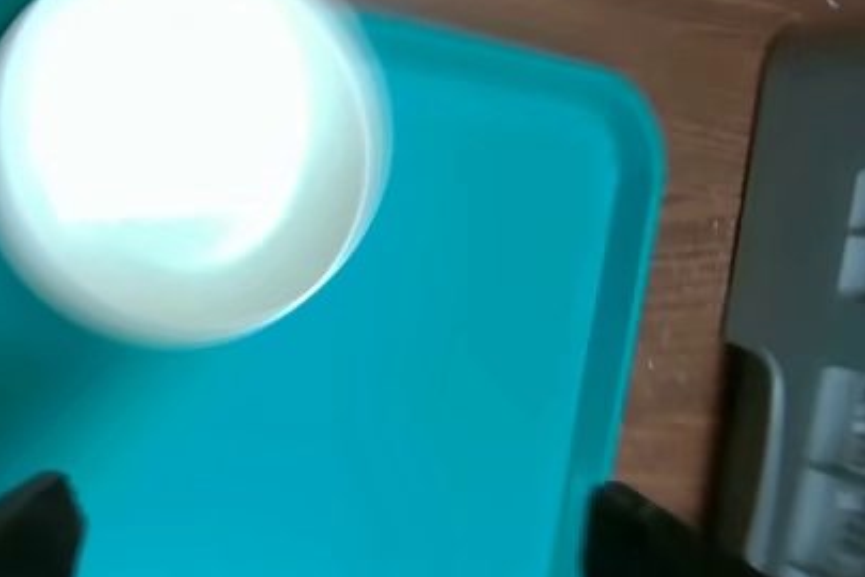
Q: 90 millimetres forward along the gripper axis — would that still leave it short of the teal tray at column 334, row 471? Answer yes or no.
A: Yes.
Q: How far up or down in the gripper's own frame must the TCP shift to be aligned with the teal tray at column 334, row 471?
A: Down by 141 millimetres.
